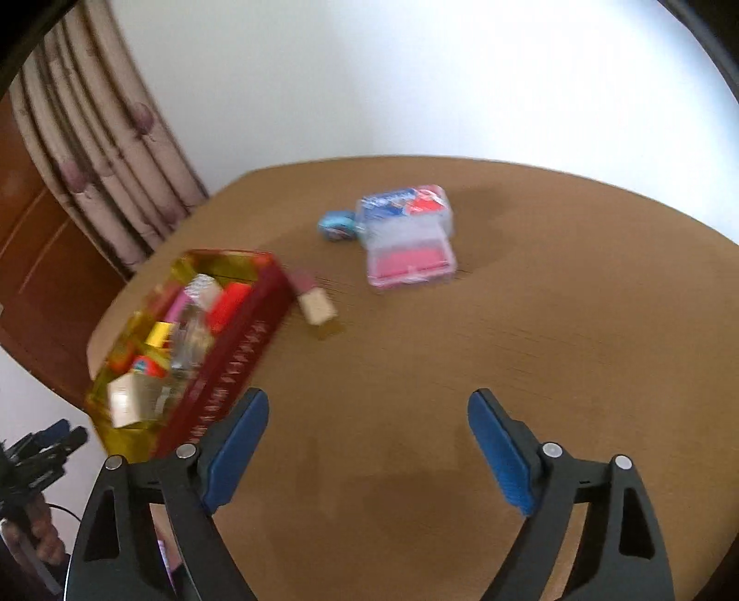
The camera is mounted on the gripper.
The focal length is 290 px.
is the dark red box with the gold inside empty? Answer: No, it has a bunch of small items in it.
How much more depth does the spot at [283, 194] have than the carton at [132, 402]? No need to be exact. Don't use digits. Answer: Two hundred fifty-seven millimetres
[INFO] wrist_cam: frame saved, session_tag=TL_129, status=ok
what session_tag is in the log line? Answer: The session_tag is TL_129.
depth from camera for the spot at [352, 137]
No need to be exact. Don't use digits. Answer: Four hundred thirty-two millimetres
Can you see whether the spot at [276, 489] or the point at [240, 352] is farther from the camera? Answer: The point at [240, 352]
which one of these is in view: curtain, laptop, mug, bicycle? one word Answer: Curtain
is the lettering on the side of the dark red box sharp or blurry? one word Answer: Blurry
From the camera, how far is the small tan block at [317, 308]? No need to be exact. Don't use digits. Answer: Two hundred twenty-one millimetres
